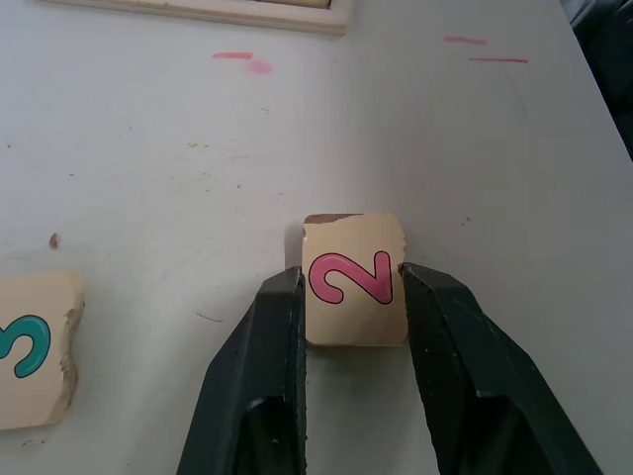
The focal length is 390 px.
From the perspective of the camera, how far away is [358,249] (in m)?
0.102

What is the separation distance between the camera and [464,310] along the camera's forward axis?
0.072 meters

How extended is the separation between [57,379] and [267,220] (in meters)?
0.063

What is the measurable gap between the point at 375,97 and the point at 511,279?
74 mm

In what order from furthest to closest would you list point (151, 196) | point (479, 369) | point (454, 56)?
1. point (454, 56)
2. point (151, 196)
3. point (479, 369)

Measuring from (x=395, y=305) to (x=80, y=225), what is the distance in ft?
0.295

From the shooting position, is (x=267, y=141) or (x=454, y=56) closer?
(x=267, y=141)

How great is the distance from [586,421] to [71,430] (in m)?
0.120

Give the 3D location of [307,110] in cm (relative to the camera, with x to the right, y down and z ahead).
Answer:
(-0.3, -4.3, 13.1)

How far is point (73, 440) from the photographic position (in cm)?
8.6

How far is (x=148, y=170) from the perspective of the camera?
0.119 meters

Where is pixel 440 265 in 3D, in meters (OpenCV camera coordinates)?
(0.034, 0.008, 0.108)

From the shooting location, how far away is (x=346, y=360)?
96mm

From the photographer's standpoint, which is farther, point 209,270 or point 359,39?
point 359,39

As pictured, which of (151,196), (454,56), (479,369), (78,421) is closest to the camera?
(479,369)

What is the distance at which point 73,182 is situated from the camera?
11.6 cm

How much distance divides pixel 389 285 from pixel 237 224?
4.6 cm

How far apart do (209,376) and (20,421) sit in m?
0.054

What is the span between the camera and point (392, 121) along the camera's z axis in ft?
0.429

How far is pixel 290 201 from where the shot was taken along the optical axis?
11.5 centimetres

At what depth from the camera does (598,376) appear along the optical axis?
9.7 centimetres

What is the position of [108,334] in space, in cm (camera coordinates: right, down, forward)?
(-5.2, 2.4, 9.7)
